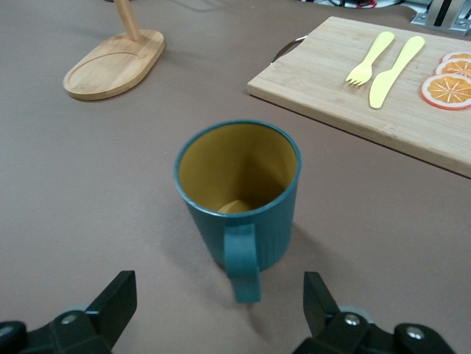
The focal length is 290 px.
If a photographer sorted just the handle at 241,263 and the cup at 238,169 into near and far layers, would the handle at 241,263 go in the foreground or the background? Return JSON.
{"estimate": "the foreground"}
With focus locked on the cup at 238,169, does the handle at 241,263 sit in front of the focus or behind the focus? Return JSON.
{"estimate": "in front of the focus"}
